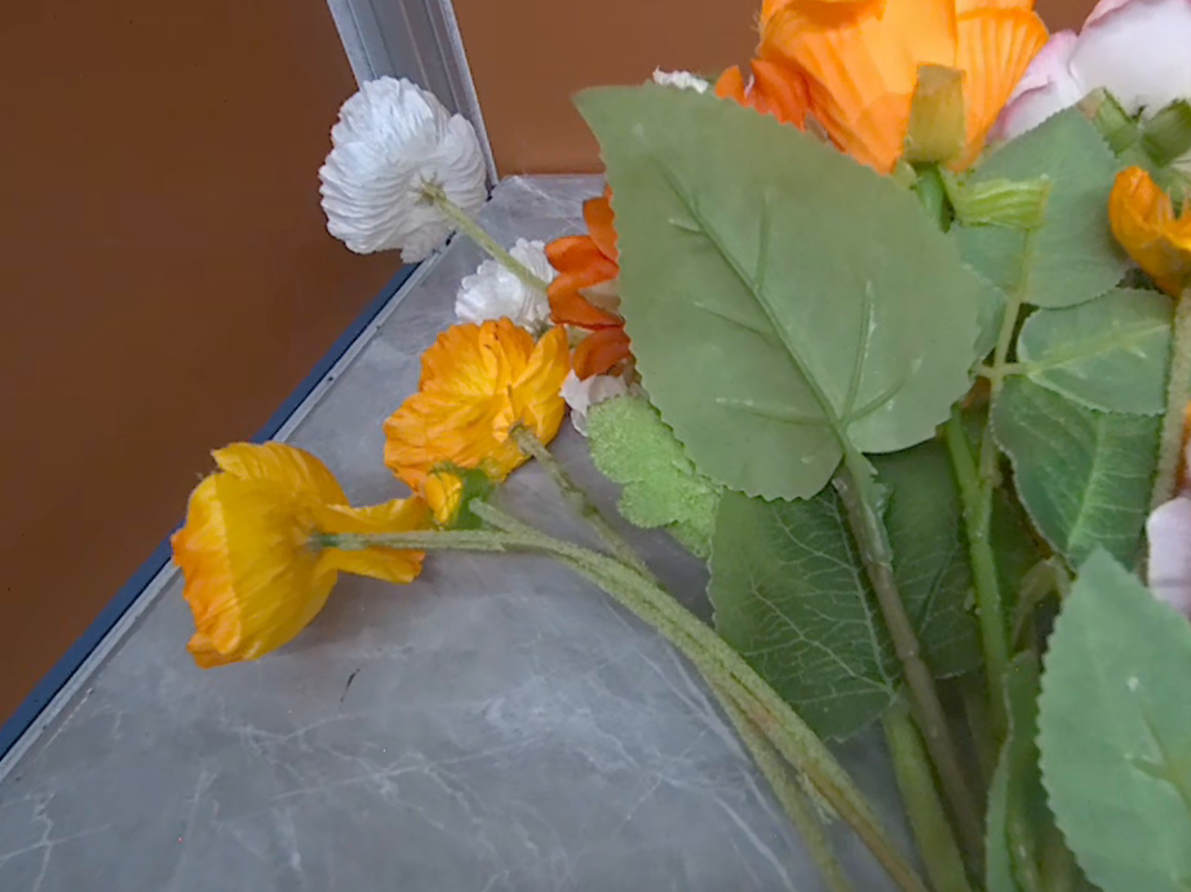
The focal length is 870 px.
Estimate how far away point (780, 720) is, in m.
0.177
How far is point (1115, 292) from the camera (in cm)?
18.7
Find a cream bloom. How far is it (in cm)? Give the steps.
Position in the image: (403, 150)
Endpoints: (333, 233), (452, 115)
Span in pixels = √((452 - 333)² + (233 - 115)²) = 168 px
Physical span ≈ 5.6 cm
Distance from the camera = focal length · physical span / span in pixels = 870 · 5.6 / 168 = 29.0 cm
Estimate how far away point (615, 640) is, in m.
0.232
